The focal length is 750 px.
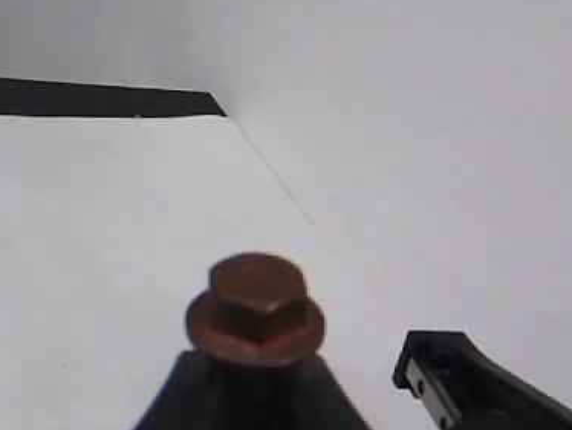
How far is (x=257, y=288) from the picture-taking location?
103 mm

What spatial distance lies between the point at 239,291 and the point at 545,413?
4.69 inches

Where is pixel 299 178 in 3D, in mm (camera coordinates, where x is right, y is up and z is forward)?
(14, 40, 828)

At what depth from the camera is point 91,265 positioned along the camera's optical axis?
0.550 m

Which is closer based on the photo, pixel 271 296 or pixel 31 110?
pixel 271 296

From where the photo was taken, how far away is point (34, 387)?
450mm

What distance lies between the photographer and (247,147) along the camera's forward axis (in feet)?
2.765

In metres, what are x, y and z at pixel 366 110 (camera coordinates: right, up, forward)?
(0.081, 0.106, 0.772)

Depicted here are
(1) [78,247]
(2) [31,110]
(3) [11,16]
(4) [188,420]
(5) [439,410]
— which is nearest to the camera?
(4) [188,420]

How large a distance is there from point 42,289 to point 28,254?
0.030 metres

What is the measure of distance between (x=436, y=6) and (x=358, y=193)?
20.0 cm

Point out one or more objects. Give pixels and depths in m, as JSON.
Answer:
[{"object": "bolt", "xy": [256, 308], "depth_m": 0.101}]

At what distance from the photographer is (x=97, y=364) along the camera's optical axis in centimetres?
49.4

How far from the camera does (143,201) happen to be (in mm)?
644

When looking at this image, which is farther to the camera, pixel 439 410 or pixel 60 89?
pixel 60 89

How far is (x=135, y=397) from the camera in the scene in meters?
0.499

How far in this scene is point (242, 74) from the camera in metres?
0.843

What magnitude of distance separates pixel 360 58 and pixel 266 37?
0.375 feet
